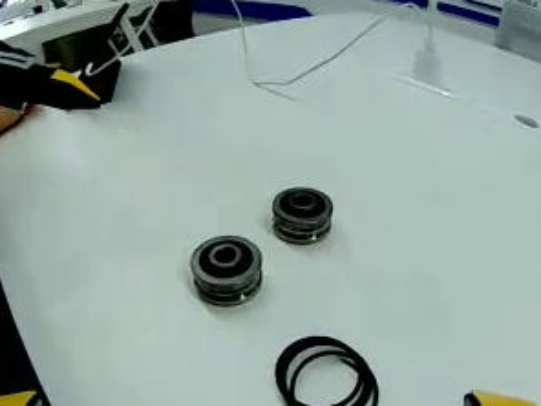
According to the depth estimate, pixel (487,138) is 40cm from the camera.
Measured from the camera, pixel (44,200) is 30cm away.
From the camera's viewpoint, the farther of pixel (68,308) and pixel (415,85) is pixel (415,85).
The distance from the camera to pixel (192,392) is 17cm.
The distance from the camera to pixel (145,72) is 60cm.
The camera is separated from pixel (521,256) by 24cm.
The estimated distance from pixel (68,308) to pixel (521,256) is 31cm.
